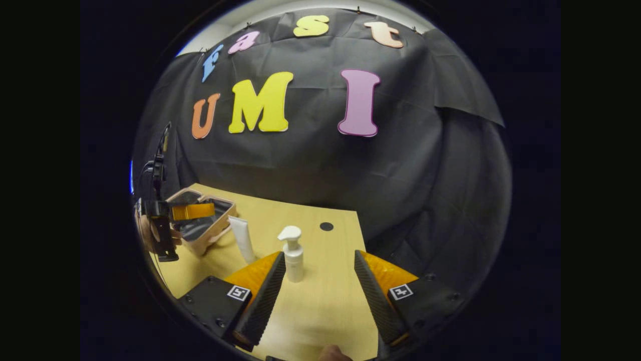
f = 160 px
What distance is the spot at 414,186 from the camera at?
0.65 m

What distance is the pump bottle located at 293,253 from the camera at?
0.29 m

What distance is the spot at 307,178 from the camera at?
0.67 m

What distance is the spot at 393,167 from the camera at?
0.64 m

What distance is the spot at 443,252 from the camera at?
0.50 m

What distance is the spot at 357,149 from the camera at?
0.61 m

